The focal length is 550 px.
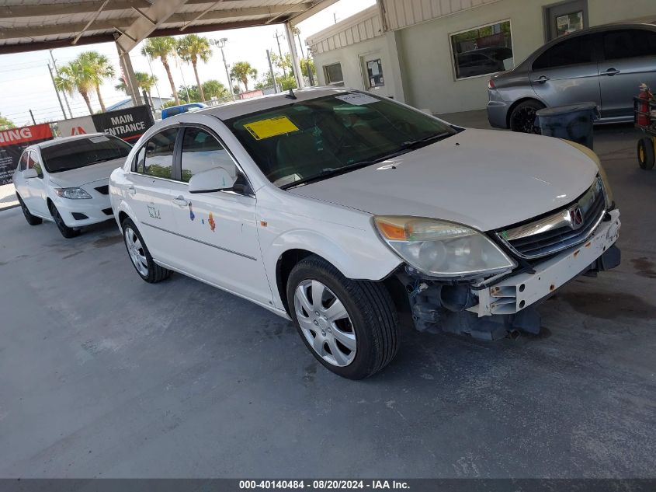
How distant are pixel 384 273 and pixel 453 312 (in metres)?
0.41

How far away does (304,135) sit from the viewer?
12.0 ft

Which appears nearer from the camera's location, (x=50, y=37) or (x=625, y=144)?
(x=625, y=144)

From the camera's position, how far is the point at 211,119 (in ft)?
12.6

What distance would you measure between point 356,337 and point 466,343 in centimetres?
86

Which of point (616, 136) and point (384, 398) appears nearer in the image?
point (384, 398)

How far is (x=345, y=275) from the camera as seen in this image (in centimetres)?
281

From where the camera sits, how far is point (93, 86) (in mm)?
47844

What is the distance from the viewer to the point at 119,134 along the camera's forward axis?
51.7 feet

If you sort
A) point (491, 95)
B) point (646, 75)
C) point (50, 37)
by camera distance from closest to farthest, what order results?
point (646, 75), point (491, 95), point (50, 37)

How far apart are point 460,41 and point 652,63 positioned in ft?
25.2

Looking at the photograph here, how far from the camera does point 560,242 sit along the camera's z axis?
9.08 feet

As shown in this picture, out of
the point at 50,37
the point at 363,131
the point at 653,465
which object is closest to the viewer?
the point at 653,465

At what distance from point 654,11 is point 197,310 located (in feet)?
33.9

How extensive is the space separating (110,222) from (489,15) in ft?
32.7

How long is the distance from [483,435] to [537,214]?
3.56 feet

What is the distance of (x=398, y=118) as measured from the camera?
13.5 ft

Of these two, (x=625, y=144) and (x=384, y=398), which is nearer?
(x=384, y=398)

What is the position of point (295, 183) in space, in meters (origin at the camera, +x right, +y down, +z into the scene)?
(-0.20, -0.37, 3.28)

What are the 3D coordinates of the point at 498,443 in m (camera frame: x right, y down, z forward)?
(0.77, 0.90, 2.50)

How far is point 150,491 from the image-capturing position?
2.65 m

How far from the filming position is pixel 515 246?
263 centimetres

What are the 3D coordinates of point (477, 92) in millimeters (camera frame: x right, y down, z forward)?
(3924, -4026, 14367)
